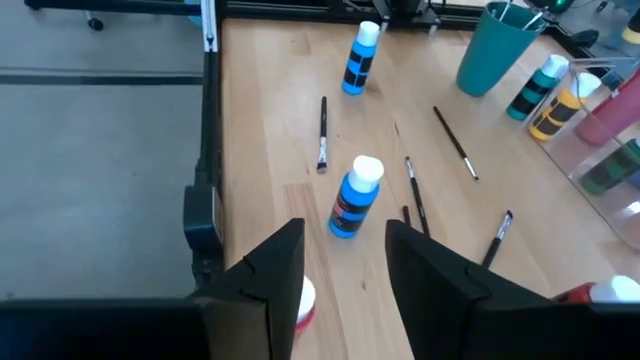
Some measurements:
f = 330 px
**Question:** Which sits nearest the claw tips: the blue bottle at (361, 180) or the small red white-capped bottle at (618, 290)?
**Answer:** the blue bottle

